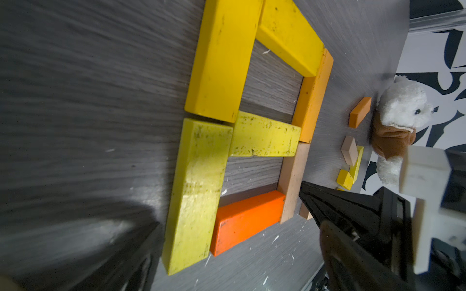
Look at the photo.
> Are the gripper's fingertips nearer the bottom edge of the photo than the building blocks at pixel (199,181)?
Yes.
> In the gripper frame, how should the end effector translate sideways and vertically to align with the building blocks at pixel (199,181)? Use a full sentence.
It's 0.022 m to the left and 0.024 m up in the gripper's frame.
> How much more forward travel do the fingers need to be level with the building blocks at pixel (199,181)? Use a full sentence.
The axial distance from the jaws to the building blocks at pixel (199,181) is 0.014 m.
